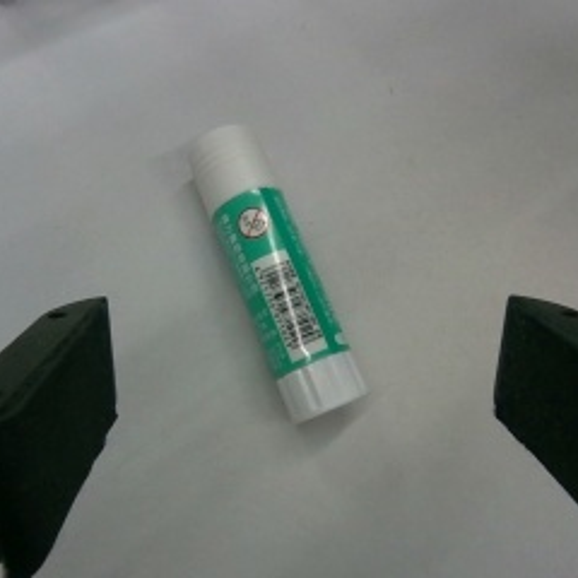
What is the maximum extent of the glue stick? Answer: Approximately 3.7 inches.
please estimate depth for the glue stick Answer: It's 6.1 inches away.
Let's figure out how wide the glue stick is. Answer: About 0.9 inches across.
